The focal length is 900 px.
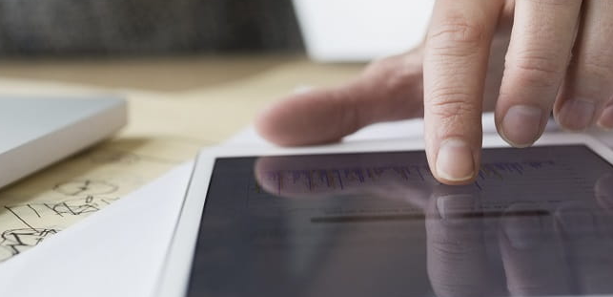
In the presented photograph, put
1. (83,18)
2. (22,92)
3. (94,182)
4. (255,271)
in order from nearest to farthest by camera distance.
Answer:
1. (255,271)
2. (94,182)
3. (22,92)
4. (83,18)

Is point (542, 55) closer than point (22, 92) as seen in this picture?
Yes

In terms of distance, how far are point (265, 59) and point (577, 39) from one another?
16.0 inches

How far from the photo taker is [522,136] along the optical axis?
15.8 inches

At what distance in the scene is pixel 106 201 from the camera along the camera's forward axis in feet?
1.30

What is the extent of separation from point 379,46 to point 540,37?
1085 millimetres

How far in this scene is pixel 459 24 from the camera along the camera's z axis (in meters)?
0.41

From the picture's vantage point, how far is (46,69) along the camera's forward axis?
785 millimetres

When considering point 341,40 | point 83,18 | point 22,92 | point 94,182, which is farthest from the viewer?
point 341,40

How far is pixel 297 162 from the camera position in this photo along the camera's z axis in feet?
1.37

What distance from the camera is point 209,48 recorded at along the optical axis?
36.1 inches

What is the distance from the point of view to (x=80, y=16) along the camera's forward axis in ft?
2.68

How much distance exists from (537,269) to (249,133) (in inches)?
10.6

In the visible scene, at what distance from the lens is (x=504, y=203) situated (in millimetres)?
341

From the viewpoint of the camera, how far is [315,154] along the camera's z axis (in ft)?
1.43

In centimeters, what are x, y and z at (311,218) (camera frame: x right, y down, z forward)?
(0, 3, 33)

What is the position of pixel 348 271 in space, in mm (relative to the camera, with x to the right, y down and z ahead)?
(12, 36, 270)

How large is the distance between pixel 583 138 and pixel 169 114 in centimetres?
26

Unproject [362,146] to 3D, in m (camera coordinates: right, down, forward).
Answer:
(0.03, 0.00, 0.45)

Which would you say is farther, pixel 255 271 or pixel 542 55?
pixel 542 55

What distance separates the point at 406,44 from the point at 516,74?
3.26 ft

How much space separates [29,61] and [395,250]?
0.62m

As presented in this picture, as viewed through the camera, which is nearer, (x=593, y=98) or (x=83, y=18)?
(x=593, y=98)
